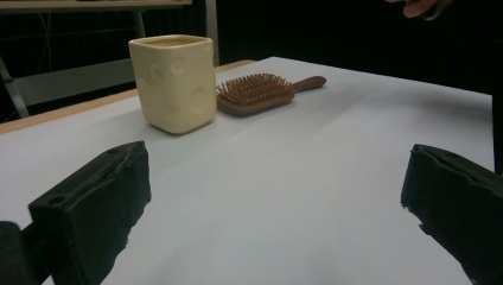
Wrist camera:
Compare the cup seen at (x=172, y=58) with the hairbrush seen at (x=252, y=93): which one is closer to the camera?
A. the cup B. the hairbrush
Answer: A
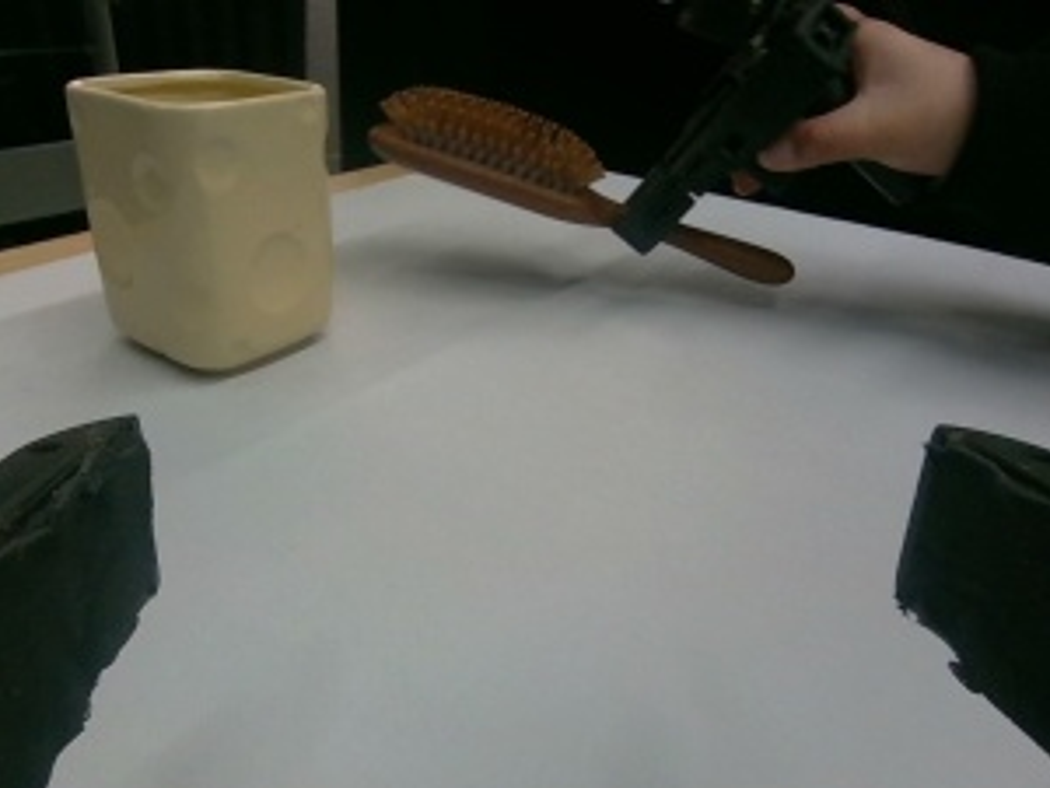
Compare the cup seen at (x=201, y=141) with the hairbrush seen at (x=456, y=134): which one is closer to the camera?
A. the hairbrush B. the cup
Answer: B
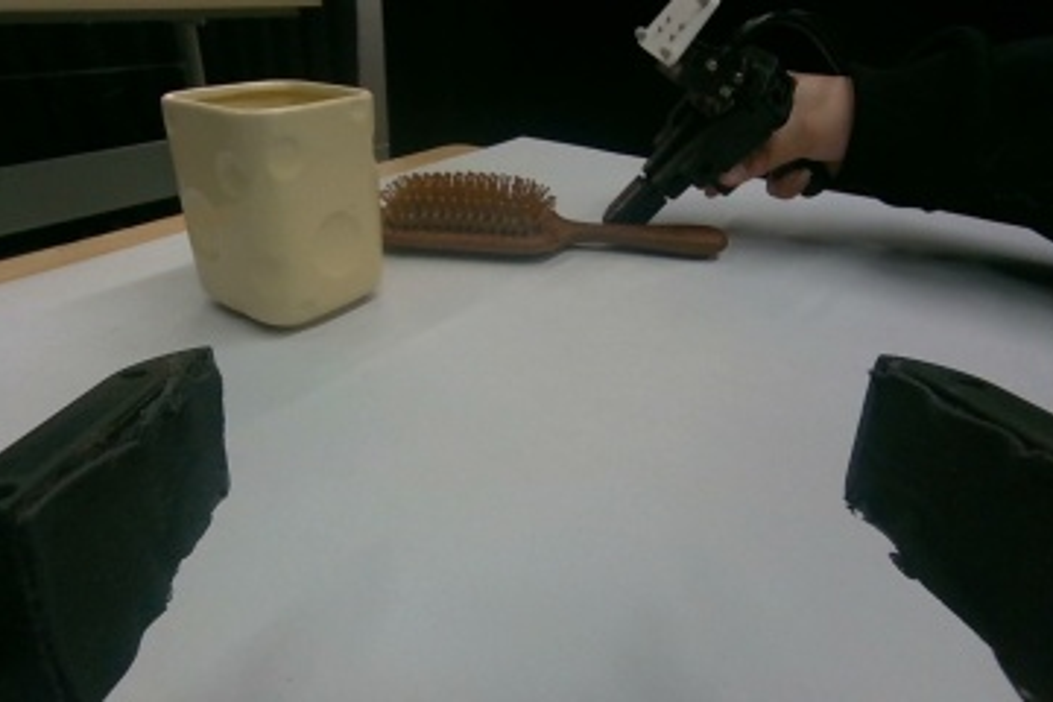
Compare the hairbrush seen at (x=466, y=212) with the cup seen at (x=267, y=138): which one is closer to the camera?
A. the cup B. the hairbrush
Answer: A
